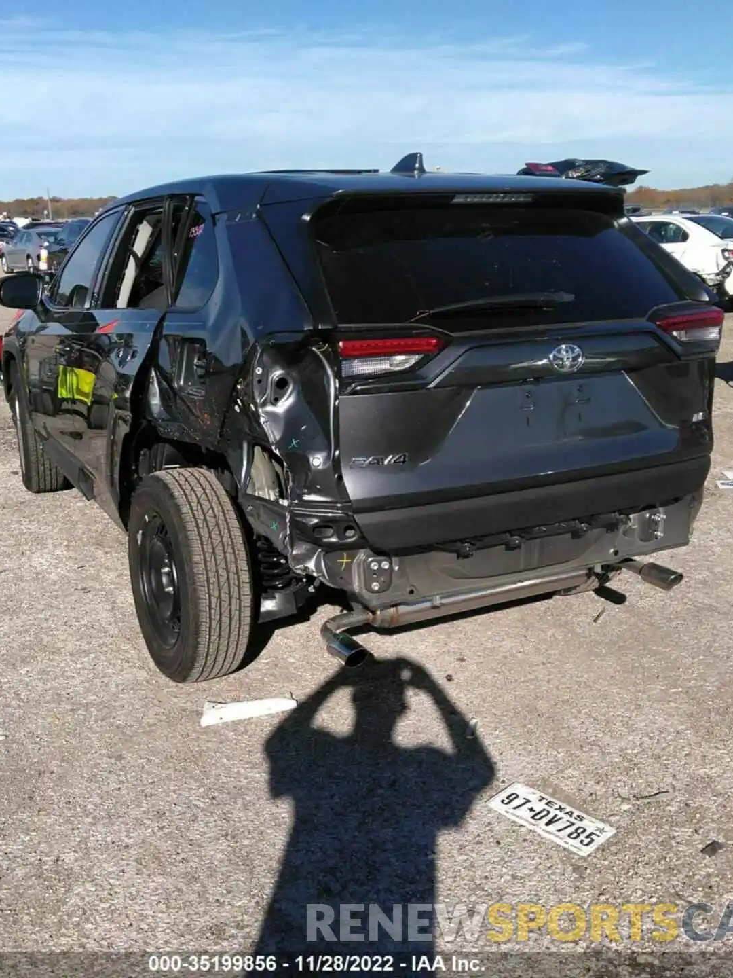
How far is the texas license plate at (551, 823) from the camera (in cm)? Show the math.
Opposite edges: (498, 792), (601, 844)
Physical span ≈ 35.6 cm
Span in pixels = √((601 − 498)² + (844 − 792)²) = 115 px
Focal length ≈ 960 px
Distance from the camera = focal length × physical span / span in pixels = 960 × 35.6 / 115 = 297.2 cm
